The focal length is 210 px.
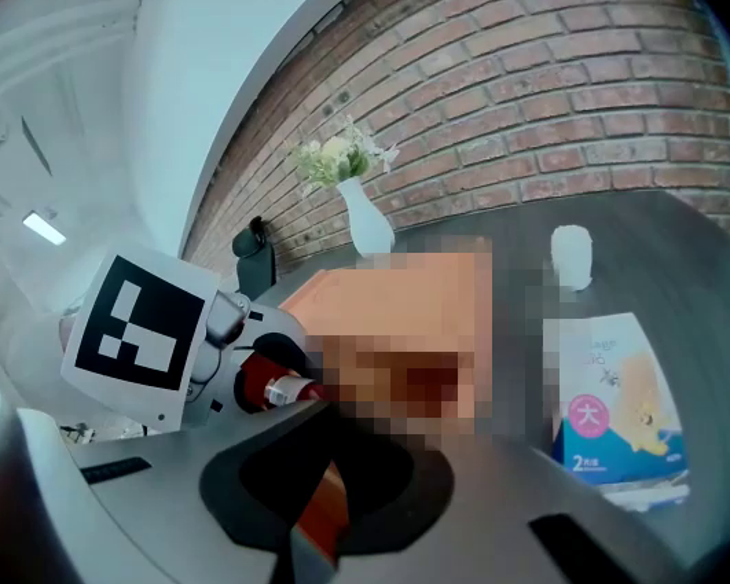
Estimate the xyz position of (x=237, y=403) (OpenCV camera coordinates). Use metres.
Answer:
(-0.089, 0.079, 0.120)

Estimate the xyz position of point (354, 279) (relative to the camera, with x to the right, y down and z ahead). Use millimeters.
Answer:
(-14, -16, 270)

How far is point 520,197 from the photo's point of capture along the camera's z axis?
1.378 feet

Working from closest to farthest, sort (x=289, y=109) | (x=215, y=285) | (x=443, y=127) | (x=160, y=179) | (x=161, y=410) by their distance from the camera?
(x=161, y=410), (x=215, y=285), (x=443, y=127), (x=289, y=109), (x=160, y=179)

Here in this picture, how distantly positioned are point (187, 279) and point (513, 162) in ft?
1.96

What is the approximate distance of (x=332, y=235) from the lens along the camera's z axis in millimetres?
779

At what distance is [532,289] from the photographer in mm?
211

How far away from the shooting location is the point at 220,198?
99.4cm

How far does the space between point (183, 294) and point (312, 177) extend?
18.23 inches

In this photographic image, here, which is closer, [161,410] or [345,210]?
[161,410]

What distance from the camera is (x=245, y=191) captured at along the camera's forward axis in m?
0.86

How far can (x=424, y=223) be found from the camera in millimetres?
589

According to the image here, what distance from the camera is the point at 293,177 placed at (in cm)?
70.2

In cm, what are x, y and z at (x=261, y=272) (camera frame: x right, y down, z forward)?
(-45.4, -8.8, 85.0)

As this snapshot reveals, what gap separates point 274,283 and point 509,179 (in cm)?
85.8

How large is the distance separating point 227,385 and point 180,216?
5.860 ft

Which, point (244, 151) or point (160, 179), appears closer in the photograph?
point (244, 151)

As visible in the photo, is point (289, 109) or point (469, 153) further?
point (289, 109)

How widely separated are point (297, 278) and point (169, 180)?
133.8 centimetres

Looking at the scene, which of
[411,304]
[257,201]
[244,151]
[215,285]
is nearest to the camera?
[215,285]

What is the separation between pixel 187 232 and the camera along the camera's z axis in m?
1.45

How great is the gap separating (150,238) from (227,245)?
2.81 metres

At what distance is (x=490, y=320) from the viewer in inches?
8.13
